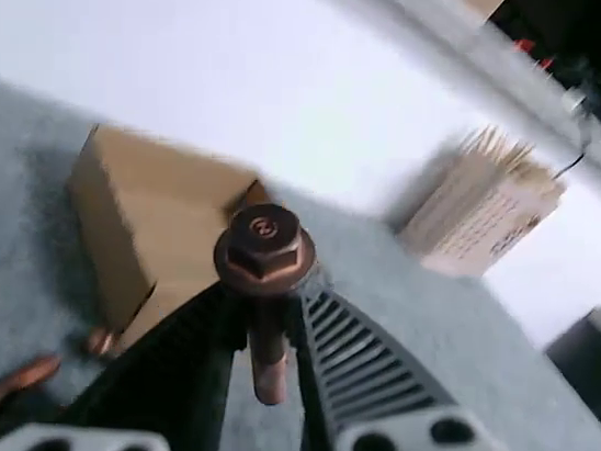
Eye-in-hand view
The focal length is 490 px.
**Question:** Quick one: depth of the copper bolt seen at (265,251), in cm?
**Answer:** 11.1

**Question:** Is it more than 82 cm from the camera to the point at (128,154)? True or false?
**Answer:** false

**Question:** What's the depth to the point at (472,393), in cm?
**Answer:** 47.2

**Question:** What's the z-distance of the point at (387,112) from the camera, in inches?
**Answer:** 22.6

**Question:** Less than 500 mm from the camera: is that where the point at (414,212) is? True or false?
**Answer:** false

